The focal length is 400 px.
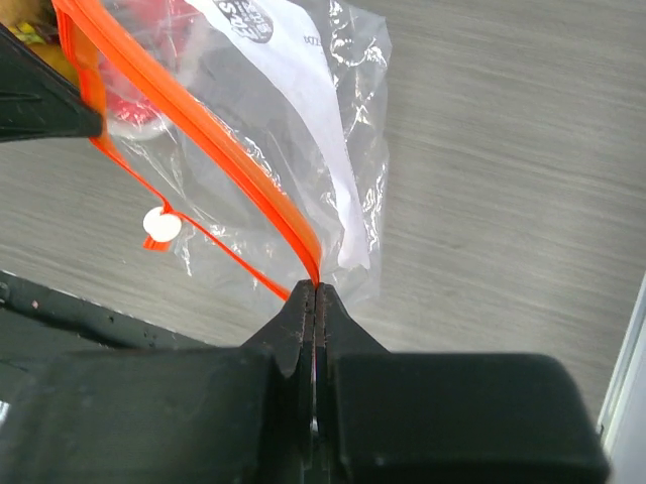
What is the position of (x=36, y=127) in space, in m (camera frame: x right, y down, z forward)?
(-0.162, -0.064, 0.220)

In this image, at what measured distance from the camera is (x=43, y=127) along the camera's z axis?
0.222 metres

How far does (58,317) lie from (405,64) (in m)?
0.505

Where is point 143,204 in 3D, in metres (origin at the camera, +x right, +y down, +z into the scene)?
(-0.208, -0.043, 0.453)

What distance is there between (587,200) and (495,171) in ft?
0.326

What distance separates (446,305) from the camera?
42.1cm

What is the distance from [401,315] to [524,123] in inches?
9.55

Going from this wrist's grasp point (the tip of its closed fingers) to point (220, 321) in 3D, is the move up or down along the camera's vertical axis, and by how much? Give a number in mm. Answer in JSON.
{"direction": "down", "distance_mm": 71}

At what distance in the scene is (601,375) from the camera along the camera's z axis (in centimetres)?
40.6

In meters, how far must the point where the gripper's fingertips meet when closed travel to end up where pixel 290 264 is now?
0.144

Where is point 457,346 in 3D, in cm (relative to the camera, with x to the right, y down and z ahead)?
(14.2, 11.2, 42.0)

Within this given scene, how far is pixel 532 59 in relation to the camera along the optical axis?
41.7cm

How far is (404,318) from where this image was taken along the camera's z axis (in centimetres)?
42.5

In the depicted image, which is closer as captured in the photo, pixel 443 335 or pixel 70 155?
pixel 443 335

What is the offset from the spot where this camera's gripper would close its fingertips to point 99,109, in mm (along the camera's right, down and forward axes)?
(-134, -98, 88)

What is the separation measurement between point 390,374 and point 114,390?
0.023 meters

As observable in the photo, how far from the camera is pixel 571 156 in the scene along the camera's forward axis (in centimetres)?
41.2

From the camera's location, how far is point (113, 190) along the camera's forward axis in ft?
1.499

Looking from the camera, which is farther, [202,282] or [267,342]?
[202,282]

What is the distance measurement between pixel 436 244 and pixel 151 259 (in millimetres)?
320

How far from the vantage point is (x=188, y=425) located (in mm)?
31

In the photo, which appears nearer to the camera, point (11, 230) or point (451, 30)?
point (451, 30)

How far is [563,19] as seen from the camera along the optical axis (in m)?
0.415

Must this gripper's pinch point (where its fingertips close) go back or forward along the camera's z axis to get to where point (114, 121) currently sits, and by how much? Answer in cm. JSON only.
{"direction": "forward", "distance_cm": 3.7}

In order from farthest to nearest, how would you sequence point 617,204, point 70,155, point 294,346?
1. point 70,155
2. point 617,204
3. point 294,346

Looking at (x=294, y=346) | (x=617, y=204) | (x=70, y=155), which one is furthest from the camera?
(x=70, y=155)

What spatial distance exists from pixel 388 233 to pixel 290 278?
16.5 cm
